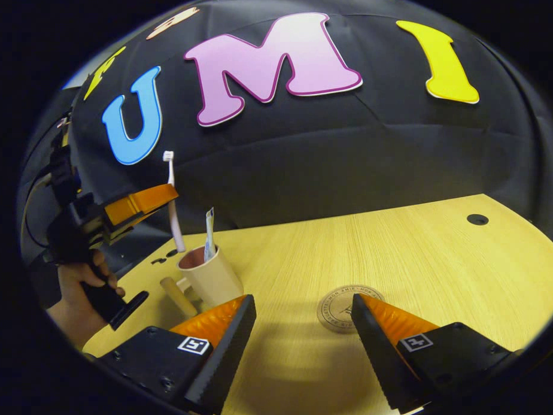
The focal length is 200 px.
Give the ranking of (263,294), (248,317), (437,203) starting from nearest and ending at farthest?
(248,317)
(263,294)
(437,203)

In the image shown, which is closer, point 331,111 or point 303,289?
point 303,289

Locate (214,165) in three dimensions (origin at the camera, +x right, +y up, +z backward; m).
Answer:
(-0.156, 0.118, -0.455)

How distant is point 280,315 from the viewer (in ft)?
0.723

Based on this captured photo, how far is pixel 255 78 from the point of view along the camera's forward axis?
31.4 centimetres

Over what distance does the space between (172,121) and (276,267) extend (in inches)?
18.23

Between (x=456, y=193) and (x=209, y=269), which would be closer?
(x=209, y=269)

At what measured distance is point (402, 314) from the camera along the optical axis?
86mm

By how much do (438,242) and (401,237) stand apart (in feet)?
0.256

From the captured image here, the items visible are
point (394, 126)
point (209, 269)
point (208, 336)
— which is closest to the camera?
point (208, 336)

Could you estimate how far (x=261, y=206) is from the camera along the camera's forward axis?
513mm

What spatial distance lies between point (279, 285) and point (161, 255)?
478 millimetres

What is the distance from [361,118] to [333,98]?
0.242 feet

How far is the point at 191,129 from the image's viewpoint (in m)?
0.400

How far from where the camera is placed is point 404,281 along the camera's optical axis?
0.674 ft

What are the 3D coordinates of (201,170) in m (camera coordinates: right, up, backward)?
(-0.196, 0.110, -0.469)

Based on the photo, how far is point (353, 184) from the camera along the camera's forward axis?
0.417m

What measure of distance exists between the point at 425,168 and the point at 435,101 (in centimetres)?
19.1

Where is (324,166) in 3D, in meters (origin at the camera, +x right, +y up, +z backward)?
(0.103, 0.103, -0.406)

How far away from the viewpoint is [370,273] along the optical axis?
0.818ft

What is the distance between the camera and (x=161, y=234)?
67.1 cm

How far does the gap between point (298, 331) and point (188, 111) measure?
52.4 centimetres

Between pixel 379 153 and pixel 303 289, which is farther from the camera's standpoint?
pixel 379 153
